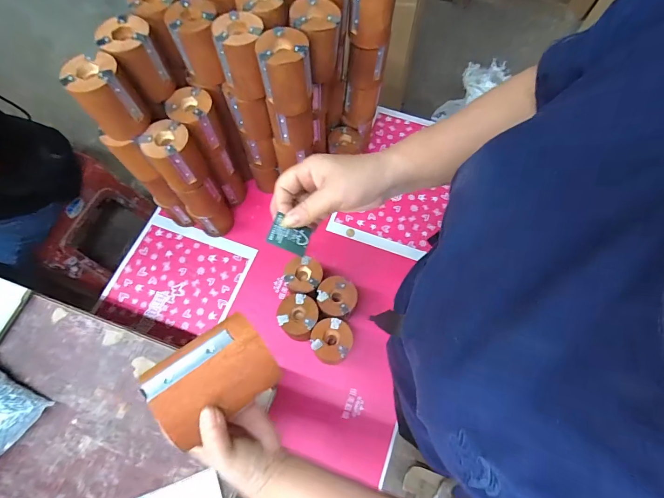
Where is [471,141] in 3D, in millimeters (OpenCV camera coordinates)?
(121, -93, 297)

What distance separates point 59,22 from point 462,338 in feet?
8.027

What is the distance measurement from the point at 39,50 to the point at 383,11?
1.835 meters

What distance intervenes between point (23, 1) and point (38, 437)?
227.7 centimetres

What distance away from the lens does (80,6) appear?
5.804ft

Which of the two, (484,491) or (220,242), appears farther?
(220,242)

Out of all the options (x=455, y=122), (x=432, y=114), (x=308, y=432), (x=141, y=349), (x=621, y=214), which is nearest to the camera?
(x=621, y=214)

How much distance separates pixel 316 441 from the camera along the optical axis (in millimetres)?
659

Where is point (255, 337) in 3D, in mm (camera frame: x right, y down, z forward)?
(-69, 80, 311)

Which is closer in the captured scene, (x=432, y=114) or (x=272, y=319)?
(x=272, y=319)

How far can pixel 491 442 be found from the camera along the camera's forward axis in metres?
0.170

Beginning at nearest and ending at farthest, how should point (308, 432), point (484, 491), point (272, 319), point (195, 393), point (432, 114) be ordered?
point (484, 491)
point (195, 393)
point (308, 432)
point (272, 319)
point (432, 114)

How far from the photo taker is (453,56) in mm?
1707

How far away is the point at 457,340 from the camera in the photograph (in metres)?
0.200

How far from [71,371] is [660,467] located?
2.069ft

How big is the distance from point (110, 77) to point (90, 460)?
1.725ft

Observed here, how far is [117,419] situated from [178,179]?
0.388 m

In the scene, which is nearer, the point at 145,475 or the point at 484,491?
the point at 484,491

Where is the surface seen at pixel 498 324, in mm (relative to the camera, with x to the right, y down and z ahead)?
(87, 39, 179)

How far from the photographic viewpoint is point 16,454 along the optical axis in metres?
0.459

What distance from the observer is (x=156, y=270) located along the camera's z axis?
0.800 metres

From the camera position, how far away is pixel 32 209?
2.494ft

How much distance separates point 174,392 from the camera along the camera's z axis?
0.280m
